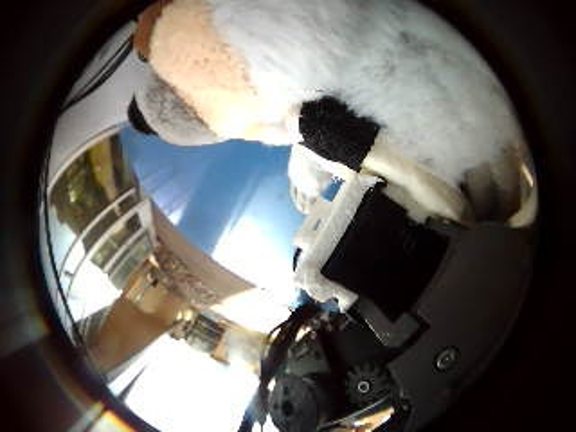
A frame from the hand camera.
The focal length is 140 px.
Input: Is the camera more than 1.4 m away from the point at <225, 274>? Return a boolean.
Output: True
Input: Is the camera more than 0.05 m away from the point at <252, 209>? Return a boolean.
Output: True
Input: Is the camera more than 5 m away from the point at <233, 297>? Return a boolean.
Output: False
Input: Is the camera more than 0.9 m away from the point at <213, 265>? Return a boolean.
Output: True
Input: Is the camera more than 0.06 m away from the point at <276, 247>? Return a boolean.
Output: True
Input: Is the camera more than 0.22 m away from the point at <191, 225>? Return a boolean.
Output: False
